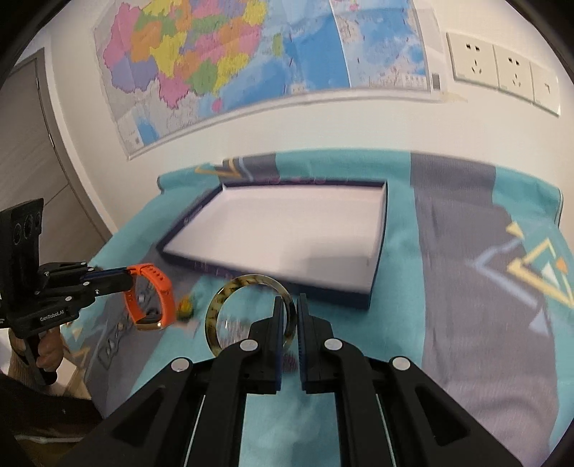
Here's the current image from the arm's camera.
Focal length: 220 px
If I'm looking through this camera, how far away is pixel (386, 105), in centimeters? 27.7 centimeters
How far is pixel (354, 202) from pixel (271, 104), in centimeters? 24.8 centimeters
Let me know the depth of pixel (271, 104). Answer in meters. 0.351 meters
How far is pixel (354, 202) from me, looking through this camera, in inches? 11.9 inches
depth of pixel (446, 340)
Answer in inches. 5.3 inches
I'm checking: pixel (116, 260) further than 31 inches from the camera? no
